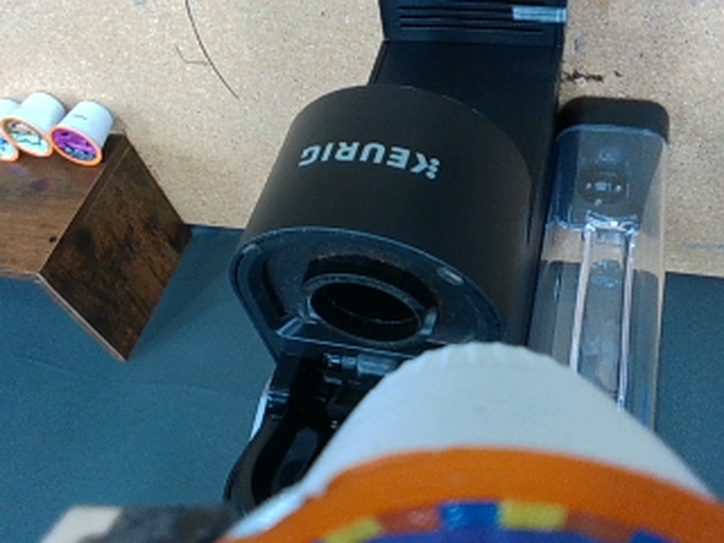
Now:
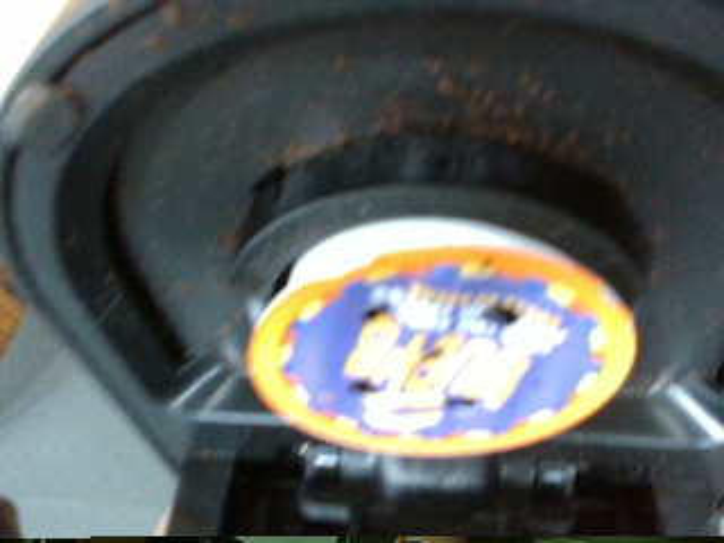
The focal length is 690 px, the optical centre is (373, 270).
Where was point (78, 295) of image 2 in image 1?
[251, 291]
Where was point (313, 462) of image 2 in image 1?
[331, 360]
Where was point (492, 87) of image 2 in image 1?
[372, 249]
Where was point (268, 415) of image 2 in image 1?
[314, 339]
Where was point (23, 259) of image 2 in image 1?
[236, 279]
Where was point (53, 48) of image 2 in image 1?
[258, 238]
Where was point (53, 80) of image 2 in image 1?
[257, 243]
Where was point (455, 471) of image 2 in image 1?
[385, 368]
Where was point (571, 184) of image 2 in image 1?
[399, 275]
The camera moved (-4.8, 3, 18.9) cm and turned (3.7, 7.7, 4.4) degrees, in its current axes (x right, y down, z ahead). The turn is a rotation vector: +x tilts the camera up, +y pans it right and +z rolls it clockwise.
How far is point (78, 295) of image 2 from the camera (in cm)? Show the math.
Same point in image 1: (251, 291)
Lens distortion: small
Corrected for the turn = (251, 291) rotated by (-3.7, -7.7, -4.4) degrees = (156, 351)
Shift in x = 156 - 78 = 78 px
Pixels from centre = 156 - 373 = -217 px
Depth = (focal length * move right - pixels from centre * move ahead) / shift = (690 * (-4.8) - (-217) * 18.9) / 78 = (-3312 - (-4101.3)) / 78 = 789.3 / 78 = 10.1 cm
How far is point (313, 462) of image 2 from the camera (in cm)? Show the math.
Same point in image 1: (331, 360)
Lens distortion: small
Corrected for the turn = (331, 360) rotated by (-3.7, -7.7, -4.4) degrees = (245, 414)
Shift in x = 245 - 313 = -68 px
Pixels from centre = 245 - 373 = -128 px
Depth = (focal length * move right - pixels from centre * move ahead) / shift = (690 * (-4.8) - (-128) * 18.9) / (-68) = (-3312 - (-2419.2)) / (-68) = -892.8 / (-68) = 13.1 cm
